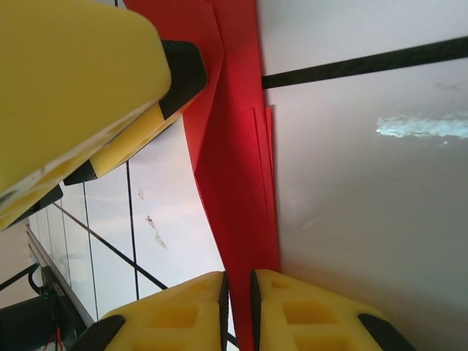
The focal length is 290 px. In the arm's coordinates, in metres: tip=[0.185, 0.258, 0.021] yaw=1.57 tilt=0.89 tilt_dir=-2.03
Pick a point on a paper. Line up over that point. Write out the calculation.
Paper: at (237, 167)
Where the gripper would land: (255, 278)
Offset right in the image ≈ -0.008 m
Offset up in the image ≈ 0.037 m
Image right, in the arm's axes = (cos(yaw), sin(yaw)) = (cos(1.57), sin(1.57)) = (0.001, 1.000)
Image up, in the arm's axes = (-sin(yaw), cos(yaw)) = (-1.000, 0.001)
Move = offset right × image right + offset up × image up = -0.008 × (0.001, 1.000) + 0.037 × (-1.000, 0.001) = (-0.037, -0.008) m
Target = tip + move = (0.185, 0.258) + (-0.037, -0.008) = (0.148, 0.250) m
Distance to move = √((-0.037)² + (-0.008)²) = 0.038 m
Already lined up (within 0.02 m)? 0.038 ≥ 0.02, so no
